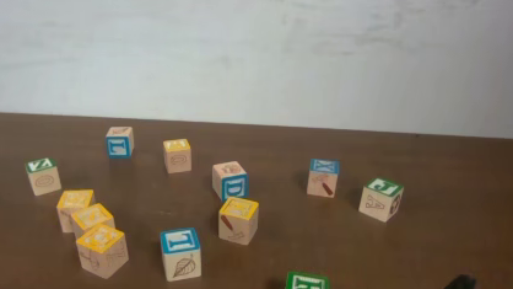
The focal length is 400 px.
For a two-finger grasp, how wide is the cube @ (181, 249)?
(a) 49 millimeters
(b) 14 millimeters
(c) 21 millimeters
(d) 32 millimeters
d

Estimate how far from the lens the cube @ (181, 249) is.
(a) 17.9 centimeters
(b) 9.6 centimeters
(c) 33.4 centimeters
c

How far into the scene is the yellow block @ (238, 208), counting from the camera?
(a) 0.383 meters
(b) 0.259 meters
a

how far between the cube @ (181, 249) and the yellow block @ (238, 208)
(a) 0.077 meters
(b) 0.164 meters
a

